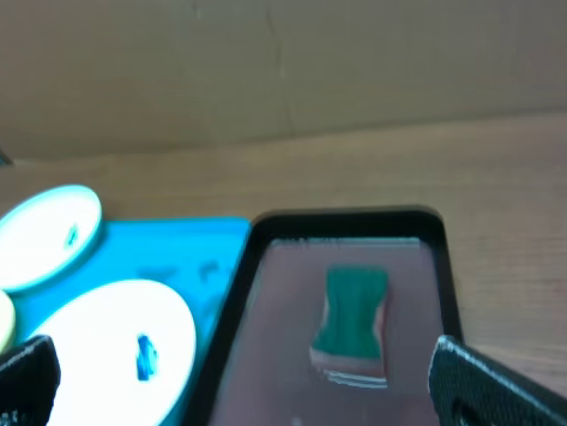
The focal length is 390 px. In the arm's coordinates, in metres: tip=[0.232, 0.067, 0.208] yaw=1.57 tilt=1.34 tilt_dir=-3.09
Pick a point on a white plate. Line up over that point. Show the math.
White plate: pixel (114, 348)
Spot straight below the gripper: below the image
Gap right in the image ≈ -0.182 m
Gap up in the image ≈ 0.164 m
Image right, in the arm's axes = (cos(yaw), sin(yaw)) = (cos(1.57), sin(1.57)) = (0.001, 1.000)
Image up, in the arm's axes = (-sin(yaw), cos(yaw)) = (-1.000, 0.001)
Move = gap right × image right + gap up × image up = -0.182 × (0.001, 1.000) + 0.164 × (-1.000, 0.001) = (-0.164, -0.182) m
New position = tip + move = (0.232, 0.067) + (-0.164, -0.182) = (0.068, -0.115) m
Length of the move = √((-0.164)² + (-0.182)²) = 0.245 m
Lined up to begin with (within 0.02 m)? 0.245 ≥ 0.02, so no
